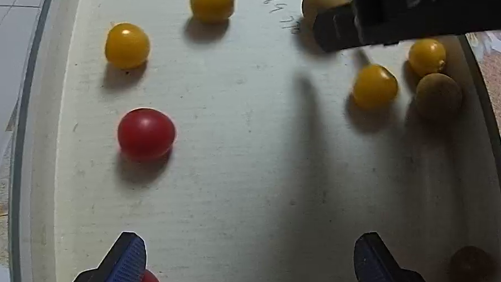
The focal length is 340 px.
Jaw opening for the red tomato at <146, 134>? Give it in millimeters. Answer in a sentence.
From the image, the width of the red tomato at <146, 134> is estimated at 23 mm.

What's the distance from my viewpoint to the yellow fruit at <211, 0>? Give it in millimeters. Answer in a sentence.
The yellow fruit at <211, 0> is at a depth of 152 mm.

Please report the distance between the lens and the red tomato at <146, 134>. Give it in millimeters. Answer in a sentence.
Measured from the camera, the red tomato at <146, 134> is 130 mm away.

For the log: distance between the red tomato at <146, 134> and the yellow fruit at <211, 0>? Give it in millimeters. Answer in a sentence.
Measured point to point, the red tomato at <146, 134> and the yellow fruit at <211, 0> are 71 mm apart.

